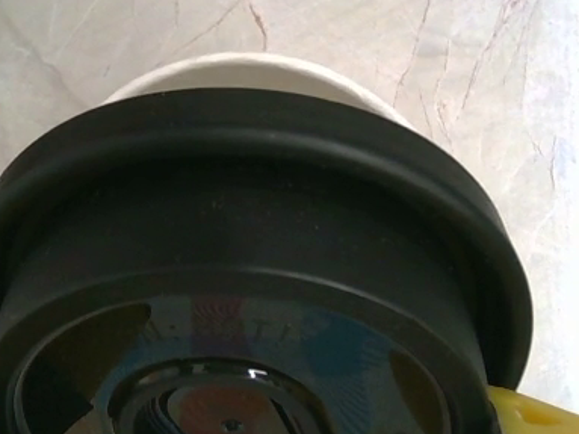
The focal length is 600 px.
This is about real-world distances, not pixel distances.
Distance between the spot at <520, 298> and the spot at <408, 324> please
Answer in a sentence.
I'd say 2.6 centimeters.

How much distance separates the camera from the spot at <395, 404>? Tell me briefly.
8.3 centimeters, roughly.

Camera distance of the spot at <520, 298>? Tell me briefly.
8.7 centimeters from the camera.

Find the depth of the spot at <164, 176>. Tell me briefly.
Maybe 7.3 centimeters.

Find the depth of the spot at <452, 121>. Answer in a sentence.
The camera is 22.0 centimeters from the spot at <452, 121>.

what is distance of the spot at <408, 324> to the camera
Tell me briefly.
About 6.9 centimeters.

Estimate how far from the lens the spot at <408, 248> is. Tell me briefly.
7.6 centimeters from the camera.

